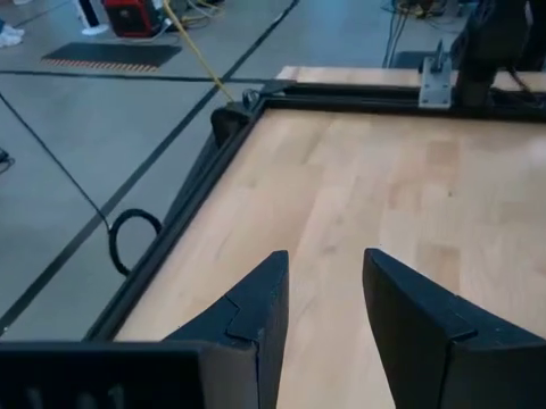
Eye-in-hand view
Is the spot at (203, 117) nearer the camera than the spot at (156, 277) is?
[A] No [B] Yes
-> [A] No
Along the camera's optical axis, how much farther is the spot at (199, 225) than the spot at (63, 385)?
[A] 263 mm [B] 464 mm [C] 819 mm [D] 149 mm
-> [B] 464 mm
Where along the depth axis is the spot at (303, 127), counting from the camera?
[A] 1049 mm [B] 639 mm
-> [B] 639 mm
